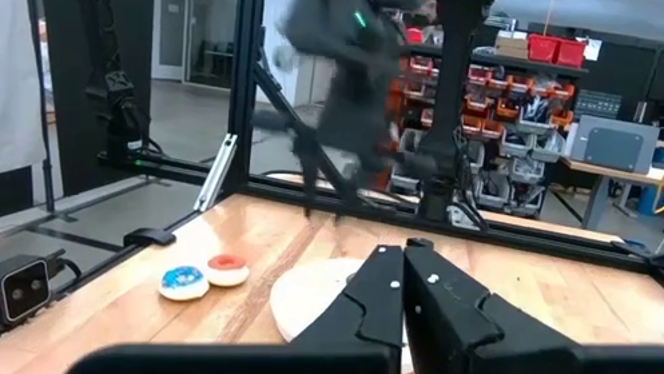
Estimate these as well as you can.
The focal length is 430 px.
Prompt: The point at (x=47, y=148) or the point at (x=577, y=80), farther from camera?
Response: the point at (x=47, y=148)

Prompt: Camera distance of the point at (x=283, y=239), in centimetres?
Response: 63.6 cm

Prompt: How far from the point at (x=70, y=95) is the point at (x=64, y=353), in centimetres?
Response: 265.4 cm

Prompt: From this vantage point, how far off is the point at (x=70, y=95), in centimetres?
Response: 258.5 cm

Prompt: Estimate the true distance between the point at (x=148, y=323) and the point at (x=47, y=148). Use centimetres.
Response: 261.5 cm

